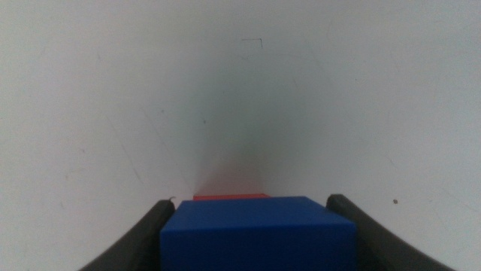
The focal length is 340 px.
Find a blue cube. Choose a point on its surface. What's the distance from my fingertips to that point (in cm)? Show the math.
Where the fingertips would meet: at (251, 224), depth ≈ 11.9 cm
Blue cube: at (274, 233), depth ≈ 9.6 cm
Forward = object depth − fingertip depth = 9.6 − 11.9 = -2.3 cm
Right of the fingertips ≈ 0.6 cm
Down from the fingertips ≈ -0.4 cm
Total distance = √(forward² + right² + down²) = √((-2.3)² + 0.6² + (-0.4)²) = 2.4 cm
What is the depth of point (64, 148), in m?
0.220
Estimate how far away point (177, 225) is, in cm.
9.9
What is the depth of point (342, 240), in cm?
9.9
